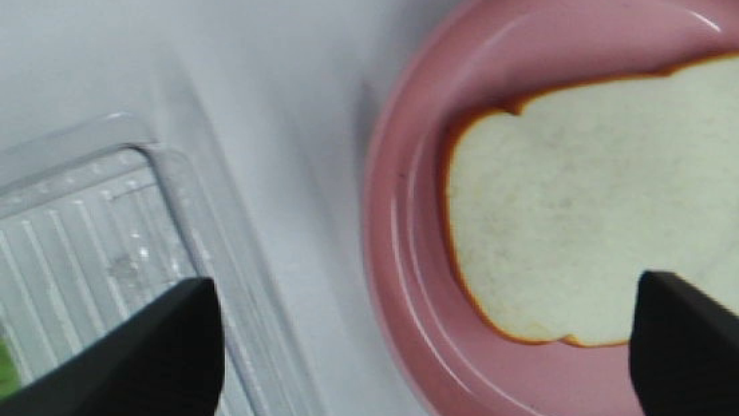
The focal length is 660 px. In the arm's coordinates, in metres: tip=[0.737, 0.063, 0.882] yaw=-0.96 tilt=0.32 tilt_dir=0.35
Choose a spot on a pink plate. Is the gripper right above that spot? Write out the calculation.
Pink plate: pixel (417, 298)
Where the gripper would land: (388, 209)
Offset right in the image ≈ 0.011 m
Offset up in the image ≈ -0.036 m
Image right, in the arm's axes = (cos(yaw), sin(yaw)) = (cos(-0.96), sin(-0.96)) = (0.574, -0.819)
Image up, in the arm's axes = (-sin(yaw), cos(yaw)) = (0.819, 0.574)
Move = offset right × image right + offset up × image up = 0.011 × (0.574, -0.819) + (-0.036) × (0.819, 0.574) = (-0.023, -0.030) m
Target = tip + move = (0.737, 0.063) + (-0.023, -0.030) = (0.714, 0.033) m
Length of the move = √((-0.023)² + (-0.030)²) = 0.038 m
Lined up (within 0.02 m)? 0.038 ≥ 0.02, so no
